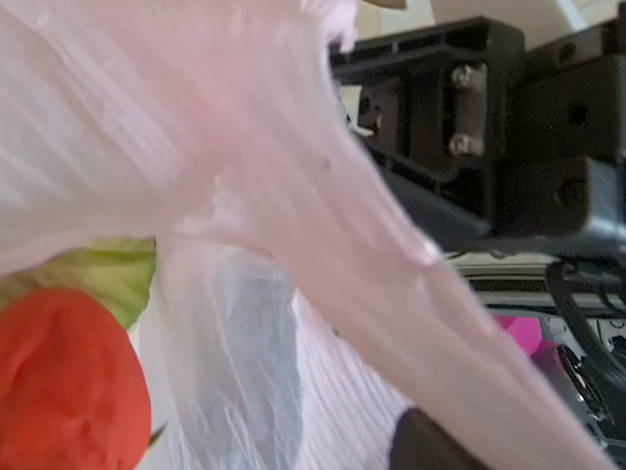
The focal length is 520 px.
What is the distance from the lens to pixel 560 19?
19.9 centimetres

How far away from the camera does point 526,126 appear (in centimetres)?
18.1

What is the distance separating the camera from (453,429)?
0.089 meters

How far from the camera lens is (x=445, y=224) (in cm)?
17.7

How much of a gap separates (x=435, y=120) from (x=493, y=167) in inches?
0.81

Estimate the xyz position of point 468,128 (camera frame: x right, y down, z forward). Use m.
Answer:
(0.045, -0.032, 0.182)

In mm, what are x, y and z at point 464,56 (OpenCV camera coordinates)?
(45, -53, 180)

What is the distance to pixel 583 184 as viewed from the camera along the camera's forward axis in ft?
0.527

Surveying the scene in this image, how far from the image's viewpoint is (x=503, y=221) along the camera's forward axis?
17.7 centimetres

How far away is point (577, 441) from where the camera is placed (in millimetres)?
80

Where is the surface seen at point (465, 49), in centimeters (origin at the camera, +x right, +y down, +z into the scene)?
(4.5, -5.5, 18.0)

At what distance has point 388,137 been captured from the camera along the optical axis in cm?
19.6

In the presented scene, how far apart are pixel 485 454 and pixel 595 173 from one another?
0.099 meters

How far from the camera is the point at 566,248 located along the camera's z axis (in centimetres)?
17.1
